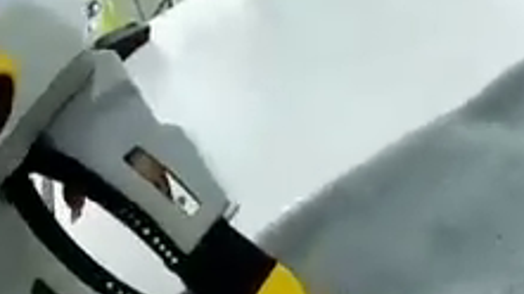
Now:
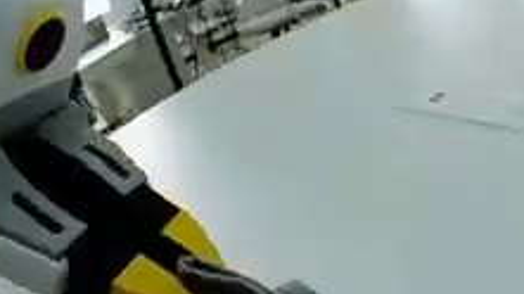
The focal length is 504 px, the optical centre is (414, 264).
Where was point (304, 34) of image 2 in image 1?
out of view
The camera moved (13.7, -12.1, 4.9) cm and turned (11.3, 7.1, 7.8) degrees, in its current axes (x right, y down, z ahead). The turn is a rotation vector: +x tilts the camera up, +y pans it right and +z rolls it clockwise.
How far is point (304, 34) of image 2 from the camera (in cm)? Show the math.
Match in image 1: out of view, so can't triangulate
Depth ~ 74.9 cm
